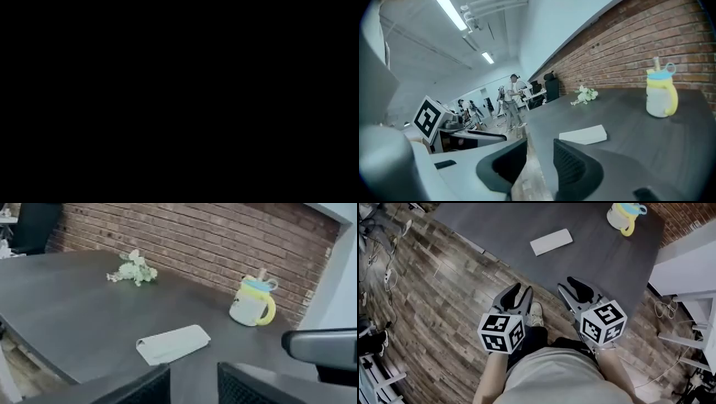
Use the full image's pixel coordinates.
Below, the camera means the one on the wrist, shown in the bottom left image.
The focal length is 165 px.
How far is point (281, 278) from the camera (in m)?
1.001
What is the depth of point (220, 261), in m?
1.042
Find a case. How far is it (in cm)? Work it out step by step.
Pixel: (172, 342)
Edges: (170, 330), (177, 359)
Size in the image = √((177 − 170)² + (359 − 330)²) = 30 px
True size ≈ 6.2 cm
Distance = focal length × true size ÷ size in the image = 165 × 6.2 ÷ 30 = 34.1 cm
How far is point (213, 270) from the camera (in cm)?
106.0
